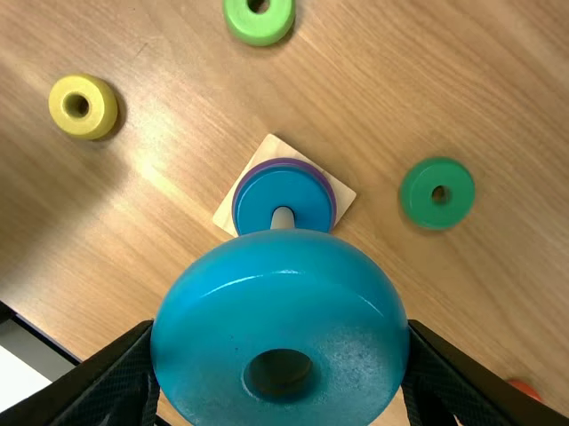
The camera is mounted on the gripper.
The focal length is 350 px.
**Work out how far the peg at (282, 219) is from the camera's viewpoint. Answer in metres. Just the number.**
0.207

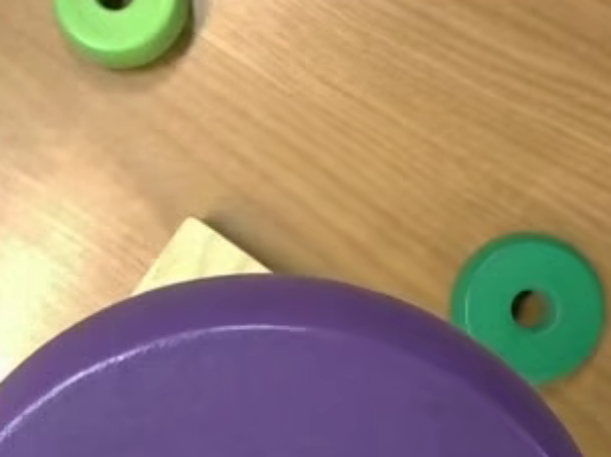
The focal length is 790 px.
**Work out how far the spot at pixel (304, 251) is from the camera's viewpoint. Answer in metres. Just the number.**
0.318

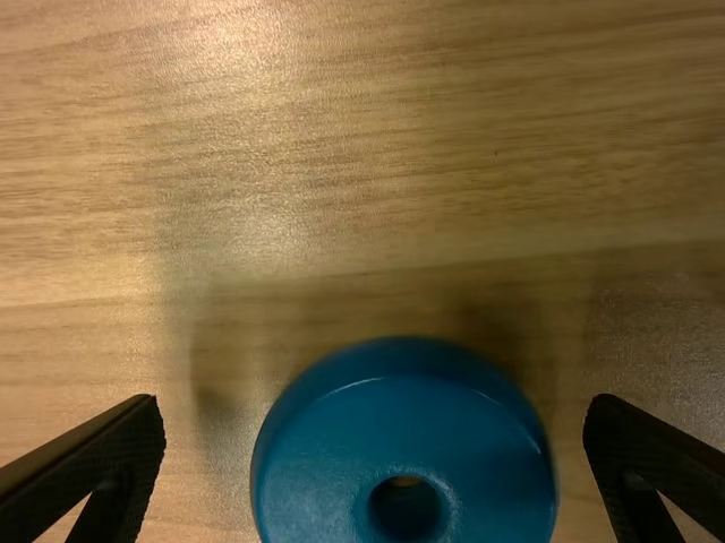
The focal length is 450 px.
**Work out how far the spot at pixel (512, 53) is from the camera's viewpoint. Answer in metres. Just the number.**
0.090

